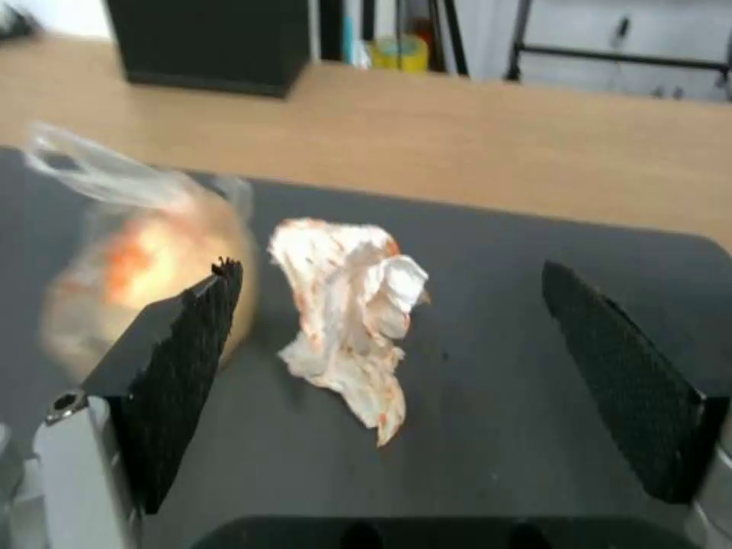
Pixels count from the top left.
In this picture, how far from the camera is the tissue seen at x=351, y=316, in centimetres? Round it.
About 17 cm
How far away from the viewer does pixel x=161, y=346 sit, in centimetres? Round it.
About 8 cm
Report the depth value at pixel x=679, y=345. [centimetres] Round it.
About 8 cm
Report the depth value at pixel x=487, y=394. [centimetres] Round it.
About 19 cm
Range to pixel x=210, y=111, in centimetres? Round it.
About 37 cm
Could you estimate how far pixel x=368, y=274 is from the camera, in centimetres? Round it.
About 17 cm
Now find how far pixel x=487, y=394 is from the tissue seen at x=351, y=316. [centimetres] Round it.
About 8 cm
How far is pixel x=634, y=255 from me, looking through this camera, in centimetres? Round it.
About 25 cm
